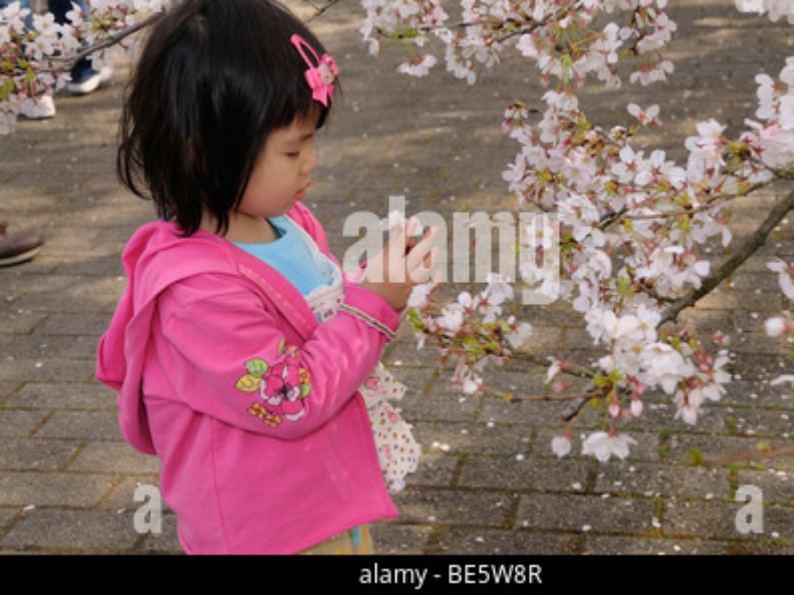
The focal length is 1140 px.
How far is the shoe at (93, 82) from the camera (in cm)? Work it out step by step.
Opposite edges: (68, 90), (113, 70)
Actual size across the line of sight ≈ 34.4 cm
Size in pixels = √((113 - 68)² + (90 - 70)²) = 49 px
Depth = focal length × actual size / size in pixels = 1140 × 34.4 / 49 = 800.3 cm
